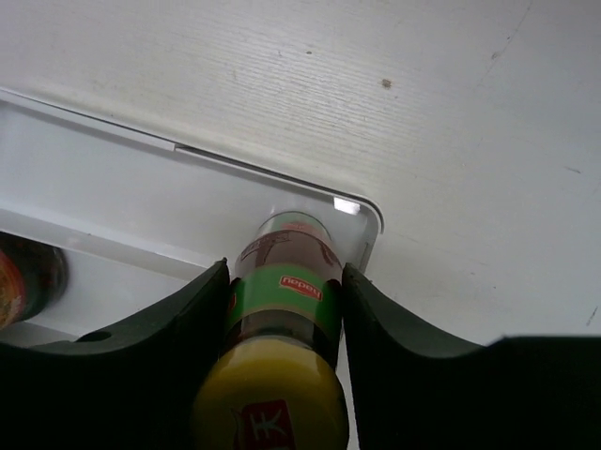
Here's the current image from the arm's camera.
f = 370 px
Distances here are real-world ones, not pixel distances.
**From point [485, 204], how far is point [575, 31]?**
12.3 centimeters.

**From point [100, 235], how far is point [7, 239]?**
5.2 centimeters.

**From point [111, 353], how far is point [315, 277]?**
7.1 centimeters.

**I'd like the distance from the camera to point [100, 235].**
25.8 centimeters.

